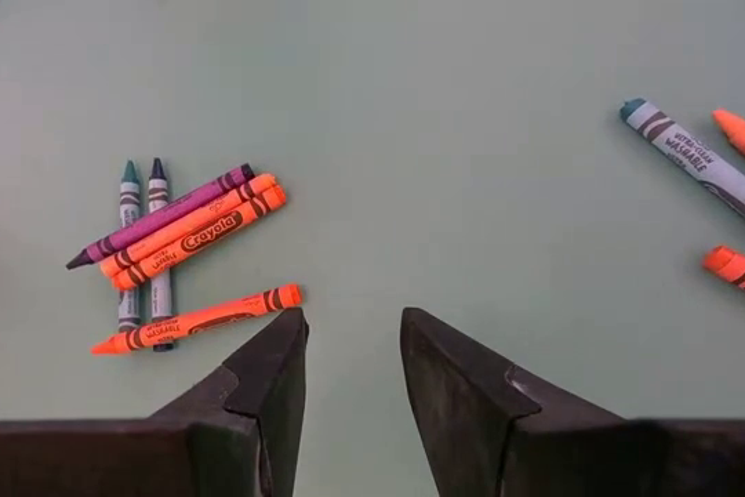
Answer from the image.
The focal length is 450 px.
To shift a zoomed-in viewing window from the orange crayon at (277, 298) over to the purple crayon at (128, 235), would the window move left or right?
left
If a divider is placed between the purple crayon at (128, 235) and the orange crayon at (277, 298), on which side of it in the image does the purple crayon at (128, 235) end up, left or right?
left
